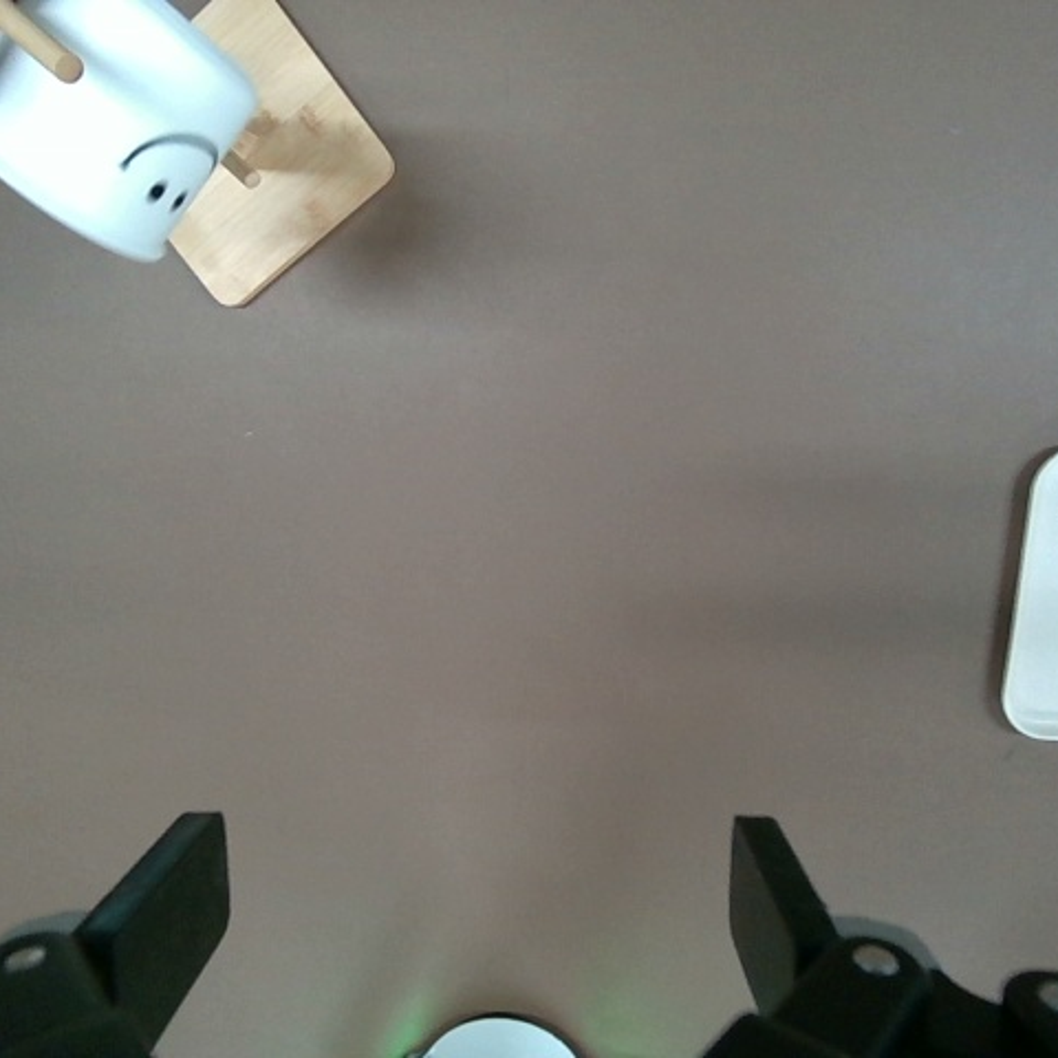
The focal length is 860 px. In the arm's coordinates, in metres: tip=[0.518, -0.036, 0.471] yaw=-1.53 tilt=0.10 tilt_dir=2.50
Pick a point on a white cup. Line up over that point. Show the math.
White cup: at (113, 153)
Going straight down, the gripper lands at: (559, 516)
Error right in the image ≈ -0.157 m
Error up in the image ≈ 0.183 m
Image right, in the arm's axes = (cos(yaw), sin(yaw)) = (cos(-1.53), sin(-1.53)) = (0.041, -0.999)
Image up, in the arm's axes = (-sin(yaw), cos(yaw)) = (0.999, 0.041)
Move = error right × image right + error up × image up = -0.157 × (0.041, -0.999) + 0.183 × (0.999, 0.041) = (0.176, 0.164) m
Target = tip + move = (0.518, -0.036) + (0.176, 0.164) = (0.694, 0.128) m
Length of the move = √(0.176² + 0.164²) = 0.241 m
Already lined up (within 0.02 m)? 0.241 ≥ 0.02, so no
